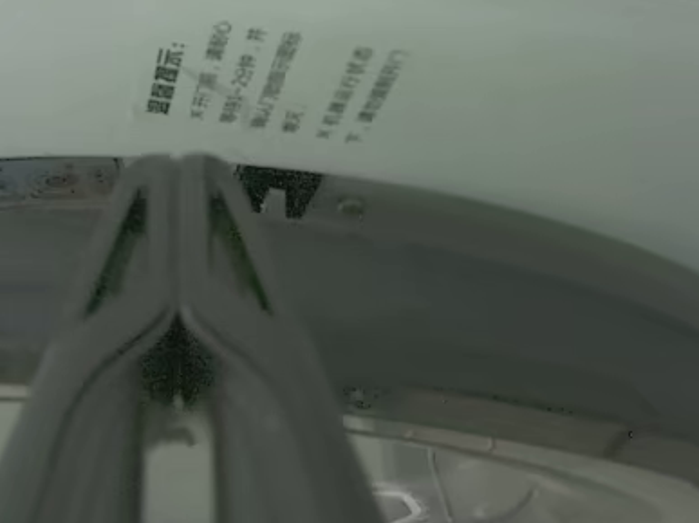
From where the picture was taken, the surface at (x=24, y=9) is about 139 millimetres away.
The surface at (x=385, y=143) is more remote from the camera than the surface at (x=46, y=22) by 36 millimetres.
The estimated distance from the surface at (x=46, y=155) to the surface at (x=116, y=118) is 20 millimetres.
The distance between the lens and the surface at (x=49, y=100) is 159 millimetres.
